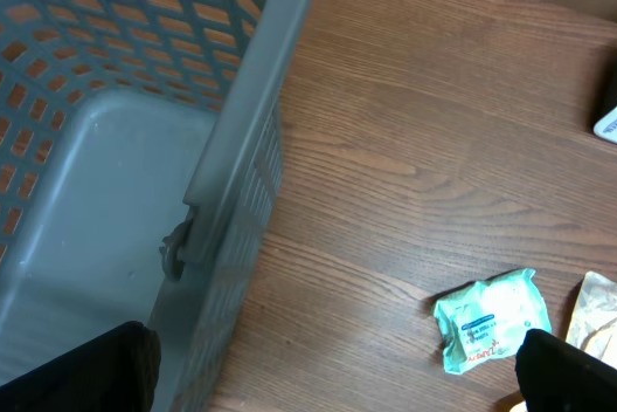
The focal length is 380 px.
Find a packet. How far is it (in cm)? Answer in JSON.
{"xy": [487, 315], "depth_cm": 36.6}
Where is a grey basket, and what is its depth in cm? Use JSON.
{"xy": [118, 89], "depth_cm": 39.7}
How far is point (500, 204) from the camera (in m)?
0.410
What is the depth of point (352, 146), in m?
0.422
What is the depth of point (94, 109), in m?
0.398
